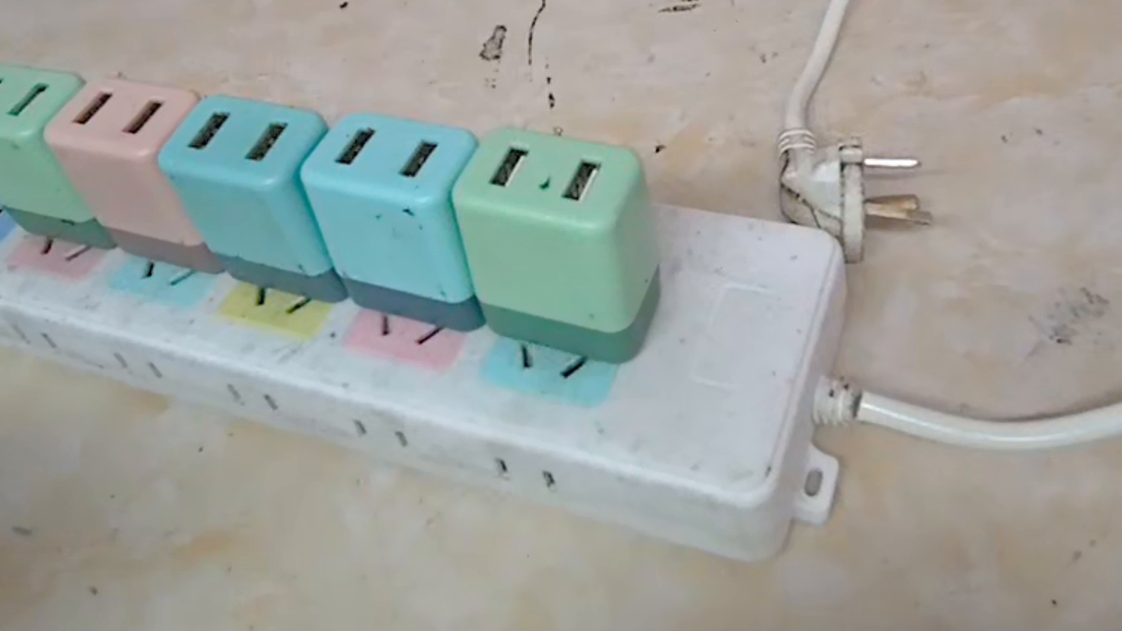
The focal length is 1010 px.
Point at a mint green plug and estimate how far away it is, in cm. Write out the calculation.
Position in the image: (552, 200)
Opposite edges: (537, 343), (572, 139)
Span in pixels = √((572 − 537)² + (343 − 139)²) = 207 px
Physical span ≈ 4.9 cm
Distance from the camera = focal length × physical span / span in pixels = 1010 × 4.9 / 207 = 23.9 cm
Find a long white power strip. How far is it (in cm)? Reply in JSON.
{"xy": [661, 442], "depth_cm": 22.9}
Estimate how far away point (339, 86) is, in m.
0.402
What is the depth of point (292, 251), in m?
0.261
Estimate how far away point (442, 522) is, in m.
0.260
